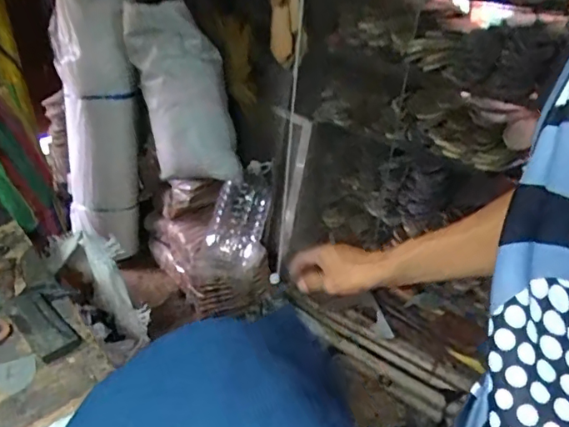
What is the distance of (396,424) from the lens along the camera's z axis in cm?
158.1

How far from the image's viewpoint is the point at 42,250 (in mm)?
1112

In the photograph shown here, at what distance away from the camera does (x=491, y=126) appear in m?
1.509

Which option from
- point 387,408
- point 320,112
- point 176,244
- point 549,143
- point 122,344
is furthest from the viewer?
point 176,244

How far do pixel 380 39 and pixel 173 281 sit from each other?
1257mm

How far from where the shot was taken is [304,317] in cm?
182.1

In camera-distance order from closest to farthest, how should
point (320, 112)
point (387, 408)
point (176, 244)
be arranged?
point (387, 408)
point (320, 112)
point (176, 244)

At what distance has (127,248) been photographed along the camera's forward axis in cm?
225.4

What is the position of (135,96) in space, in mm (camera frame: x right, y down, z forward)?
(-639, -502, 2196)

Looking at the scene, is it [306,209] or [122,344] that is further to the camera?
[306,209]

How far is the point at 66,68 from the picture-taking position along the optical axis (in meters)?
1.977

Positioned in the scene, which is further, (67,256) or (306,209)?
(306,209)

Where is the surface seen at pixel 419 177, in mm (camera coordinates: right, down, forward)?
(425, -115, 1686)

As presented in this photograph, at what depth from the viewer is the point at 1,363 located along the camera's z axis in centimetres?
66.7

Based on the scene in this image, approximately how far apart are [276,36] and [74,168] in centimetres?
100.9

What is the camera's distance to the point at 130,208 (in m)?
2.279

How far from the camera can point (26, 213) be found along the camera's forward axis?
1059 mm

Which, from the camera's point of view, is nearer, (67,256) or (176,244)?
(67,256)

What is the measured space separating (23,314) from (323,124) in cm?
138.8

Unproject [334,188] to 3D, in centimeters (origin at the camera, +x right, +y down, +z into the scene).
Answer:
(19.4, -9.6, 206.4)

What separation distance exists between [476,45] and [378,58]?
0.310 m

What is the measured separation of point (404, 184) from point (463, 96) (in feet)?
1.048

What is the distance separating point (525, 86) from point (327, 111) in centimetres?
69.2
